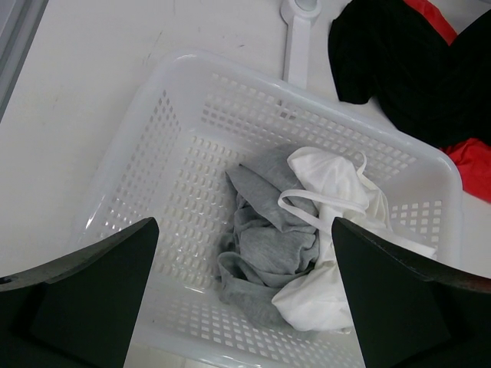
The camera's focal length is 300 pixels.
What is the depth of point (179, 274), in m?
0.34
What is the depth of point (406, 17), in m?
0.49
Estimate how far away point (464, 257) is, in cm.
43.0
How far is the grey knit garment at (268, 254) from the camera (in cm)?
30.8
